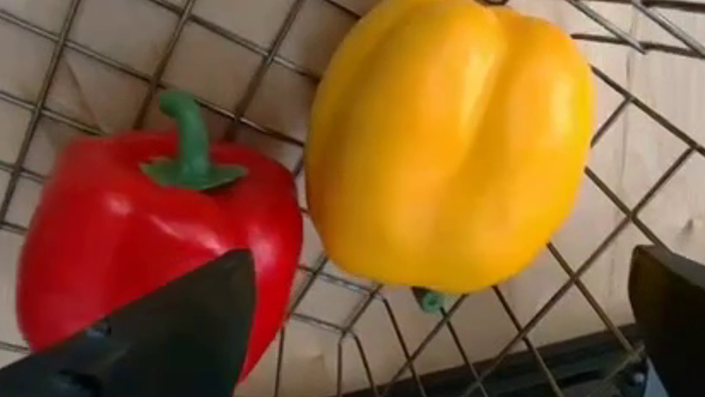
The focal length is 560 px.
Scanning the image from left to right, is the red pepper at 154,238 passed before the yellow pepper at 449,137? yes
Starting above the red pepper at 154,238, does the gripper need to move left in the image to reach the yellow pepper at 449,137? no
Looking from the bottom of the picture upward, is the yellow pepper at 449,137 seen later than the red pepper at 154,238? yes
